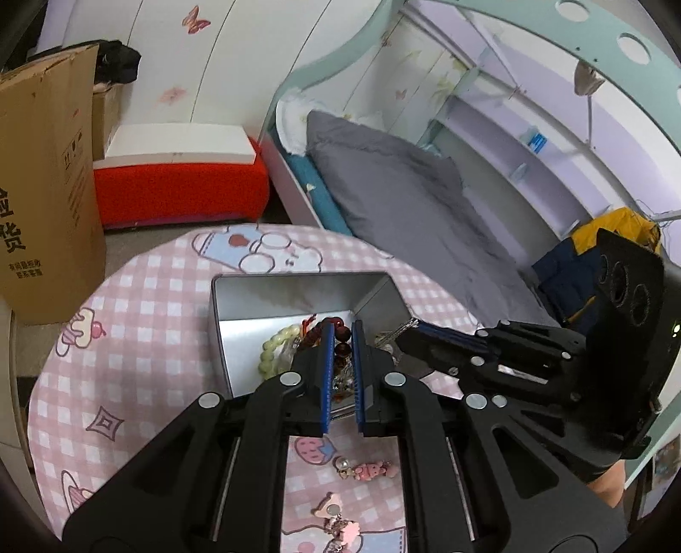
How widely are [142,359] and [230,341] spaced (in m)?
0.074

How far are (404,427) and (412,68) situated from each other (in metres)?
1.703

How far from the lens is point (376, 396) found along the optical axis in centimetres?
7.5

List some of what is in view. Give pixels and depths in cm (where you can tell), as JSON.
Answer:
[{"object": "silver metal box", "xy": [293, 294], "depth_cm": 19.4}, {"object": "pale green bead bracelet", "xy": [276, 345]}, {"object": "pink checked round table", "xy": [140, 323], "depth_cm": 15.5}, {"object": "dark red bead bracelet", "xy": [340, 345]}, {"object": "grey pillow", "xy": [404, 178], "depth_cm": 113.8}]

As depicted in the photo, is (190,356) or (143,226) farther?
(143,226)

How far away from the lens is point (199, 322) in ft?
0.601

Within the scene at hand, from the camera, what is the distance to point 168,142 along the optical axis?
0.785 m

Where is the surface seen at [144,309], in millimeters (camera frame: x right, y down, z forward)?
(-155, 36, 163)

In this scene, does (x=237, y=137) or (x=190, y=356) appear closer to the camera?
(x=190, y=356)

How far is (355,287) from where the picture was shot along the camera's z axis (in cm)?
22.0

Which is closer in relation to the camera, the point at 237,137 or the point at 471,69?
the point at 237,137

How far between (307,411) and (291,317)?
15.8 cm

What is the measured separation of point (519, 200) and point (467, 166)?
0.447m

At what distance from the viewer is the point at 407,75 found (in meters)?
1.246

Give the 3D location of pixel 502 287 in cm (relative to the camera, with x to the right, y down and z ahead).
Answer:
(64.7, 9.9, 91.7)

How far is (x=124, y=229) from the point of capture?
85.5cm

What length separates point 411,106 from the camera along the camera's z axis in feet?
4.800

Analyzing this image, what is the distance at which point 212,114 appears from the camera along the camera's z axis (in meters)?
0.983
